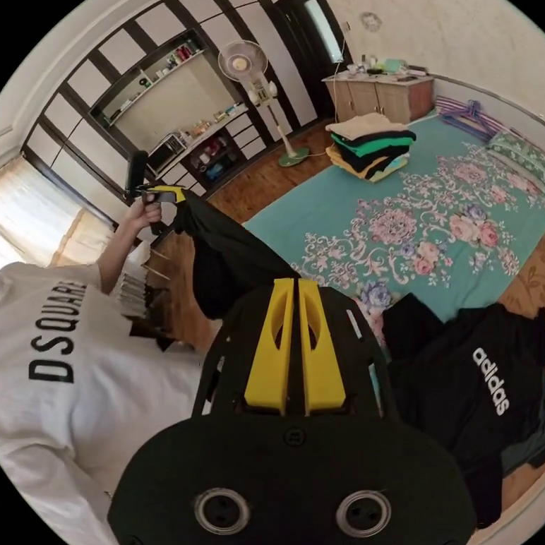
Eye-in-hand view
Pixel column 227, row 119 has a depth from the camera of 116 in.
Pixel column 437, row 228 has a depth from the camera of 33 in.
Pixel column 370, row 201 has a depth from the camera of 44 in.
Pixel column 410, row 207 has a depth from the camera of 38 in.
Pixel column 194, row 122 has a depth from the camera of 124 in.
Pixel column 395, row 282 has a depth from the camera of 33 in.
